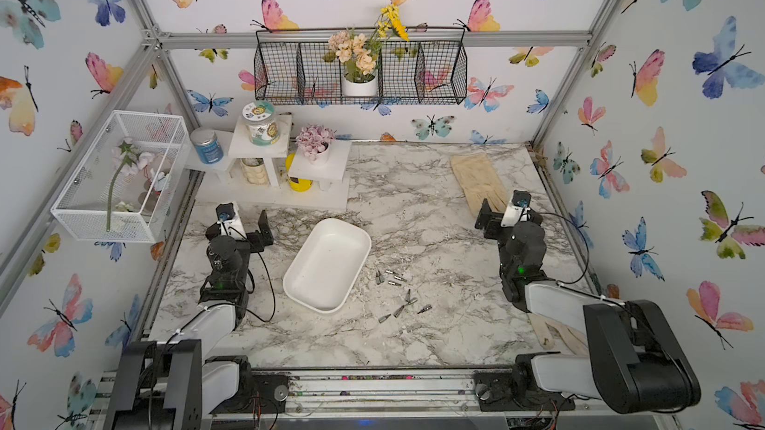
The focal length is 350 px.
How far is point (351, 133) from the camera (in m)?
1.265
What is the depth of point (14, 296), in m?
0.523
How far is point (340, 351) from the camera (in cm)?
81.4
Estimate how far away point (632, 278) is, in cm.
84.1
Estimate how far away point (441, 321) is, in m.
0.856
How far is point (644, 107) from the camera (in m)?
0.800
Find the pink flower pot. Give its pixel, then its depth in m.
(314, 140), 0.883 m
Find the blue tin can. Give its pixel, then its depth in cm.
(209, 149), 92.4 cm
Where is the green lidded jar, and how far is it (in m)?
(262, 129), 0.865 m
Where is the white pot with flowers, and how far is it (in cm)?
(358, 52), 82.7 cm
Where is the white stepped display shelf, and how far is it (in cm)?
(277, 173), 104.6 cm
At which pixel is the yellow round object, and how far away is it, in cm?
(301, 185), 105.9 cm
